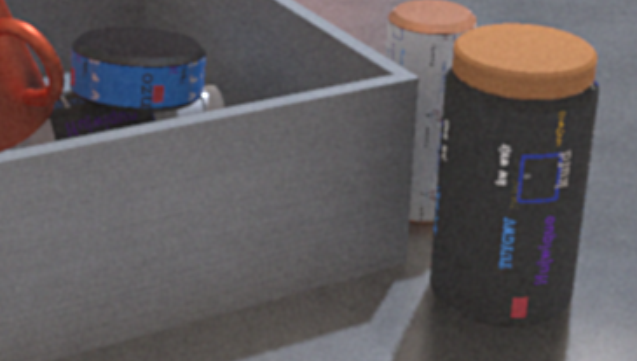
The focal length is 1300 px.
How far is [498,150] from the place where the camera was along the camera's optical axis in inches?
26.47

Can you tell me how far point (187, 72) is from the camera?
2.614 feet

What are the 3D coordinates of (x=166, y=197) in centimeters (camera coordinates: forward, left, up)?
(67.5, 7.9, -0.9)

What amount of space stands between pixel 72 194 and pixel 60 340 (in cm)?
8.4

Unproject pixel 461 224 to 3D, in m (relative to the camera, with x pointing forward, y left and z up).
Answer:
(0.703, -0.076, -0.023)

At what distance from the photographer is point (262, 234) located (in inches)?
28.25

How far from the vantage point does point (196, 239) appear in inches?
27.40

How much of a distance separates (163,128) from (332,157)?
10.8cm

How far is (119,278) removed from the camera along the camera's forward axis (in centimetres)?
68.1

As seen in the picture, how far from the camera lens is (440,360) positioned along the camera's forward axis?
69.5 cm

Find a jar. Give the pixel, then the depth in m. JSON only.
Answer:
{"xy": [513, 173], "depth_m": 0.676}

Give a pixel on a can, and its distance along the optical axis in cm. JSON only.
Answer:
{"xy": [136, 68], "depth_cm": 77.9}

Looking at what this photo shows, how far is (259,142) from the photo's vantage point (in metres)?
0.69

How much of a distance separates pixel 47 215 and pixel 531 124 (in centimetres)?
24.7

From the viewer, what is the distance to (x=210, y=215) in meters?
0.69
